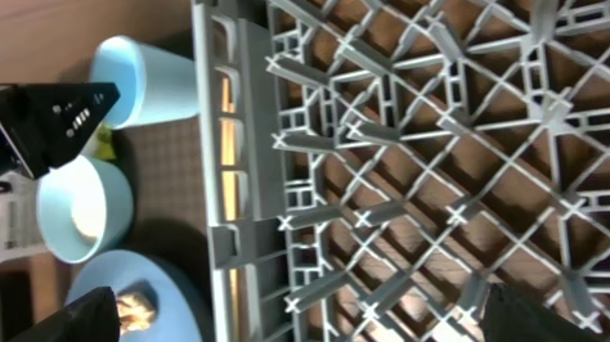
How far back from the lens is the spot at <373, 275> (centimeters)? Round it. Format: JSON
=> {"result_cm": 33}
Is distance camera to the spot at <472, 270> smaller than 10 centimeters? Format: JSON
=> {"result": false}
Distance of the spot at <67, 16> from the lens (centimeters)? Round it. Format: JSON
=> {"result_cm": 53}
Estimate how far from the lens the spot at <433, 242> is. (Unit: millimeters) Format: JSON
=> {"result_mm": 296}
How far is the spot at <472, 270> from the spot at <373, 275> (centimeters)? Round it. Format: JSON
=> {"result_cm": 8}
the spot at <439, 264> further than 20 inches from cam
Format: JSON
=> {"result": false}
